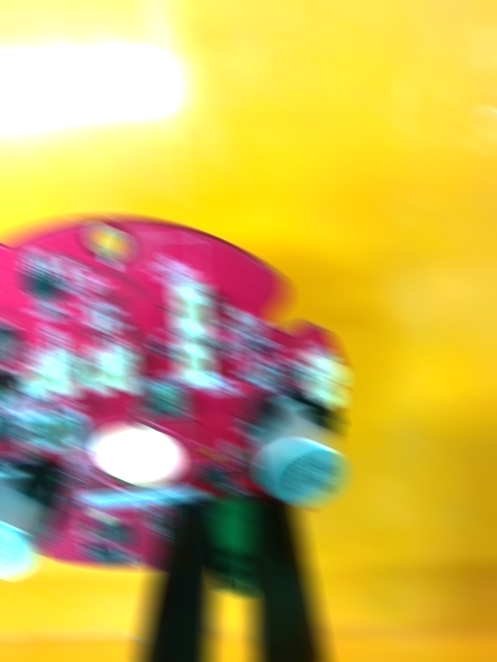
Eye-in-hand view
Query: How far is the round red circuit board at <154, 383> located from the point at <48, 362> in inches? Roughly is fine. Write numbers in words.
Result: One inch.
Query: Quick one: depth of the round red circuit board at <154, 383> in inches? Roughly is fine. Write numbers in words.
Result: Four inches.
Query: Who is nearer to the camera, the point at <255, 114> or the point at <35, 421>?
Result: The point at <35, 421>.
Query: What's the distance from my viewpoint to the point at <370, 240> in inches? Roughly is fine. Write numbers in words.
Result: Five inches.
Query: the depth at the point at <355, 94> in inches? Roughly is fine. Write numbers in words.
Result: Four inches.
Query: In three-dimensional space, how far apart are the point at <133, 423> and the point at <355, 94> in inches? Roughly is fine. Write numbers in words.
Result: Four inches.
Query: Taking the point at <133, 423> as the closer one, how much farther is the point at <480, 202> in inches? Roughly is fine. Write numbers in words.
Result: One inch.
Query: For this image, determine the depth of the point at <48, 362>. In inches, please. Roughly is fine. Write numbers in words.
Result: Four inches.
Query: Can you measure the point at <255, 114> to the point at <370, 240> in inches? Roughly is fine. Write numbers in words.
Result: Two inches.
